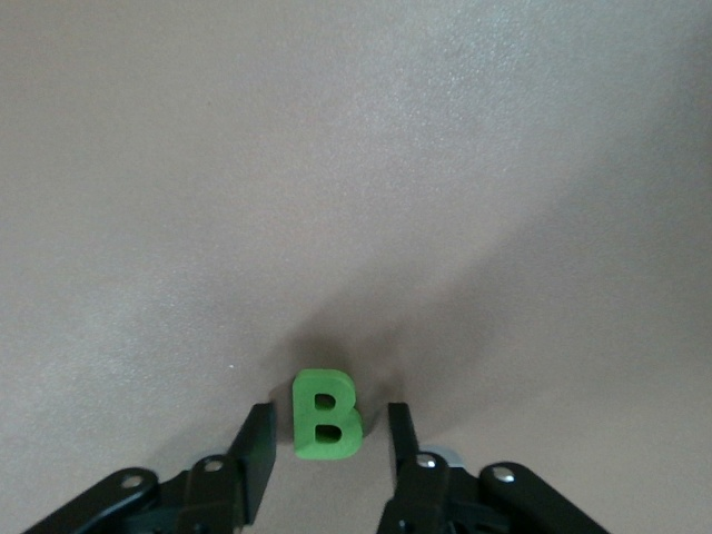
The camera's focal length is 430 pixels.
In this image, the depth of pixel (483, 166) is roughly 14.7 cm.
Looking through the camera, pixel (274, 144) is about 14.9 cm away.
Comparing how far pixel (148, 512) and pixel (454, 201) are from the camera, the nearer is pixel (148, 512).
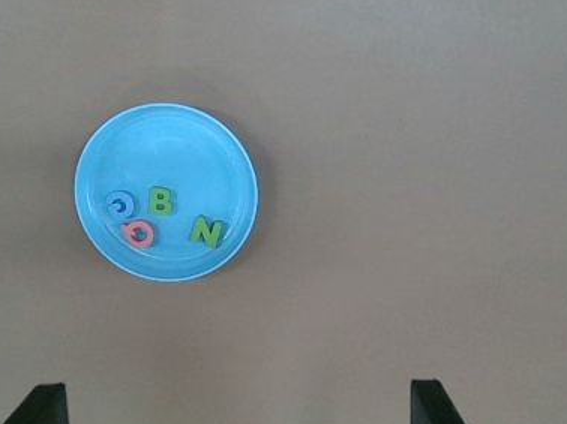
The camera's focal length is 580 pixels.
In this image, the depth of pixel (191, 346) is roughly 69.7 cm.
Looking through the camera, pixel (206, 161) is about 63.4 cm away.
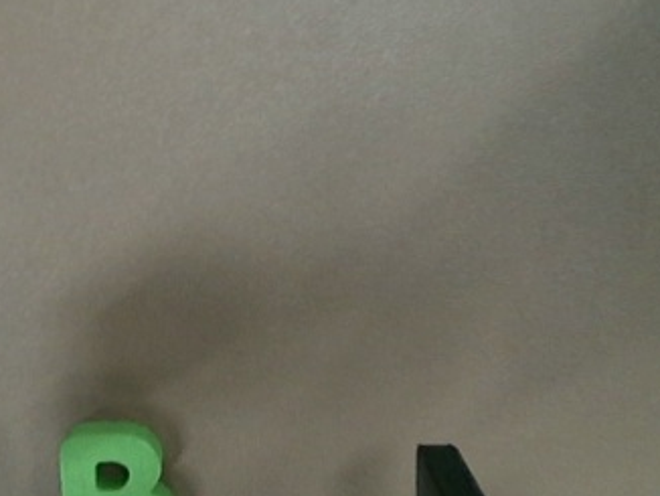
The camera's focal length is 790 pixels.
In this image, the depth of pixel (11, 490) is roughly 17.9 cm.
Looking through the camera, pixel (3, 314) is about 17.3 cm away.
